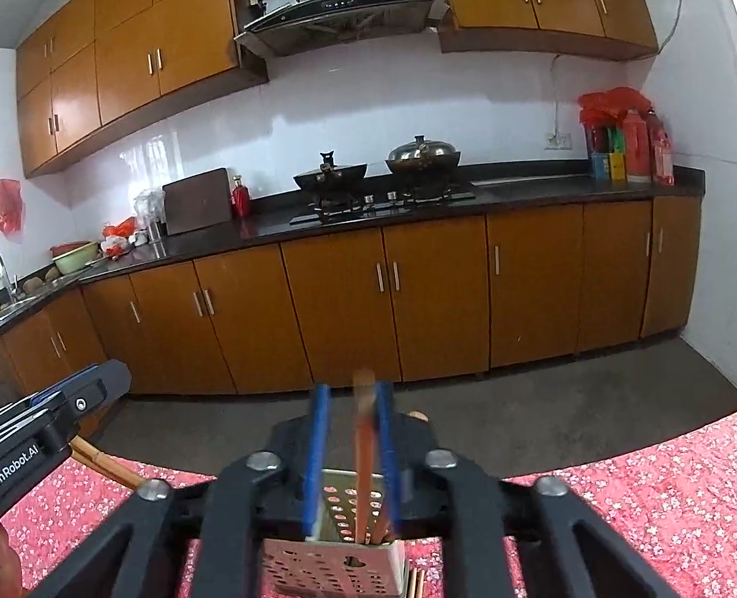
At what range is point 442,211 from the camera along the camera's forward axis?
1221mm

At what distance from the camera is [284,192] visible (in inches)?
69.29

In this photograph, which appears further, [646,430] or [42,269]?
[42,269]

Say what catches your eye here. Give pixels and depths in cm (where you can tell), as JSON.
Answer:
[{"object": "cloth", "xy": [676, 506]}, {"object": "holder", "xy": [338, 567], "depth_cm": 20.9}]

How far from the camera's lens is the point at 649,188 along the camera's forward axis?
114.1 centimetres

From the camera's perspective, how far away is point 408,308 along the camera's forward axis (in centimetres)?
136.6

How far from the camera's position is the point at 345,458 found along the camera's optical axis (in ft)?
3.948

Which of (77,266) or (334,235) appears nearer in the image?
(334,235)

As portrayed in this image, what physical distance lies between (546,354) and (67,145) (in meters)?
2.622

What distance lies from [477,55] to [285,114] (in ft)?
3.344

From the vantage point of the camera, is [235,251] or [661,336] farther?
[661,336]

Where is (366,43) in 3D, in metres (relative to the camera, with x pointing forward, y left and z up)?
(1.464, -0.005, 1.259)

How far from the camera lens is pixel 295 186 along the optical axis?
5.734 ft

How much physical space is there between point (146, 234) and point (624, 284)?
2.441 m

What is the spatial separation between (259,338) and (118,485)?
42.24 inches

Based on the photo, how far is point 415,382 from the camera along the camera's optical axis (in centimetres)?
157.1

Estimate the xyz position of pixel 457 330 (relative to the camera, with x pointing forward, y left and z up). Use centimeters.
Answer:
(139.7, -35.3, -12.5)

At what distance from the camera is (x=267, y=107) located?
63.10 inches
